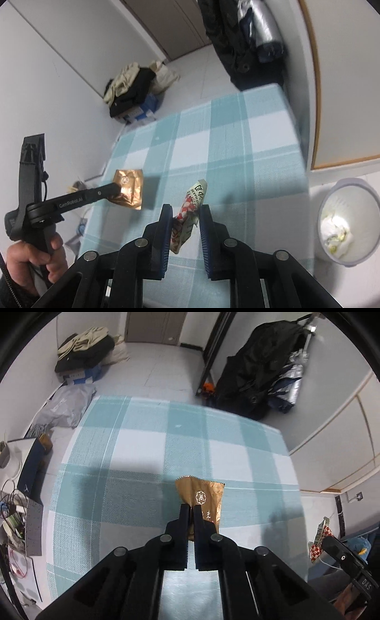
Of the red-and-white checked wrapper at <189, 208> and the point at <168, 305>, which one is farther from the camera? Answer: point at <168, 305>
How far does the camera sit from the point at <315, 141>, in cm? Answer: 34.0
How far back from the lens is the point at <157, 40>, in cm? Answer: 207.7
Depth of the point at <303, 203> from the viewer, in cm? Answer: 15.3
